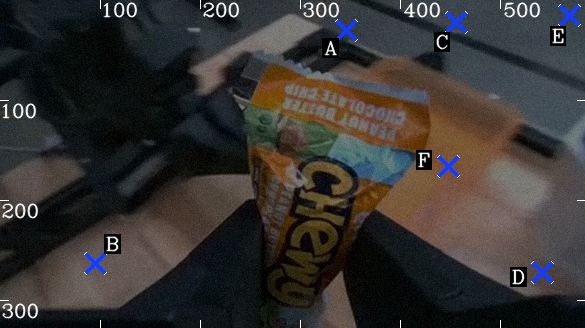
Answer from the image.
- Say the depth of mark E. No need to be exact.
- Mark E is at a depth of 2.2 meters.
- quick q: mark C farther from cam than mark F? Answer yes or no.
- yes
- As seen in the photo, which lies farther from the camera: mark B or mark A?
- Of mark B and mark A, the more distant from the viewpoint is mark A.
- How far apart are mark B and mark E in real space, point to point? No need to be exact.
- The Euclidean distance from mark B to mark E measures 2.5 meters.
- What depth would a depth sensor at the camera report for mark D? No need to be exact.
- The distance from the camera to mark D is 0.4 meters.
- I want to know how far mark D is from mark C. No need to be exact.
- The distance of mark D from mark C is about 2.1 meters.
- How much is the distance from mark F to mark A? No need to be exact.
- distance from mark F to mark A is roughly 1.9 meters
